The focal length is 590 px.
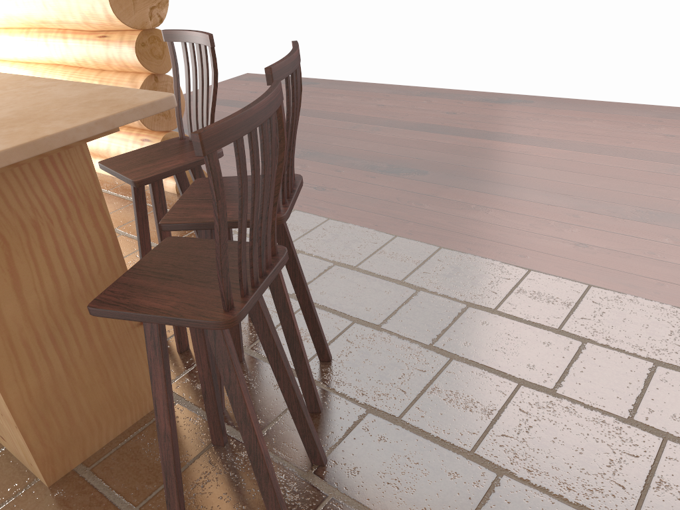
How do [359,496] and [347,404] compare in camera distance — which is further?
[347,404]

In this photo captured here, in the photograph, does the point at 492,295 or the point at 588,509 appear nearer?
the point at 588,509

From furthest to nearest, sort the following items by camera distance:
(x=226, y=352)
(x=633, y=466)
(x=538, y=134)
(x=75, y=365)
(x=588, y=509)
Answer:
(x=538, y=134)
(x=75, y=365)
(x=633, y=466)
(x=588, y=509)
(x=226, y=352)

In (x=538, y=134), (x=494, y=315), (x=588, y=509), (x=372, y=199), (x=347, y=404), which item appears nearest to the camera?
(x=588, y=509)

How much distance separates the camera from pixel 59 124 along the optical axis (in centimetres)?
156

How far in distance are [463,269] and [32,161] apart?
2113 millimetres

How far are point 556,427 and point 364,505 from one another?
748mm

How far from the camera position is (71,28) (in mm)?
4271

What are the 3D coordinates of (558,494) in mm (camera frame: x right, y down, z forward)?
(692, 760, 1869)

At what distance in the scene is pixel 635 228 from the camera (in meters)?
3.29

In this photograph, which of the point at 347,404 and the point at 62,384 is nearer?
the point at 62,384

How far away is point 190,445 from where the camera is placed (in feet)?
7.25

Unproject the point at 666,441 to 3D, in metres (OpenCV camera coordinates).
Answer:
(1.11, 0.63, 2.01)

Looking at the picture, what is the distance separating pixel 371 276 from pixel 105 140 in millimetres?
2685

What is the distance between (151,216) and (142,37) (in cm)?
118

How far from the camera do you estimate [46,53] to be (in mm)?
4581

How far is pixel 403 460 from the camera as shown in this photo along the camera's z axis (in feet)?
6.72

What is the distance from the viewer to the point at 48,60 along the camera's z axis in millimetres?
4665

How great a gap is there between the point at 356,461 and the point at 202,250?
3.07ft

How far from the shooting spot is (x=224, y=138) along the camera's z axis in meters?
1.20

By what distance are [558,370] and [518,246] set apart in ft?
3.36

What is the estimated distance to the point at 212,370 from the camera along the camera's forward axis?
197cm

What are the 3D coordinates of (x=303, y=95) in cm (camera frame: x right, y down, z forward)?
(-41, -181, 668)
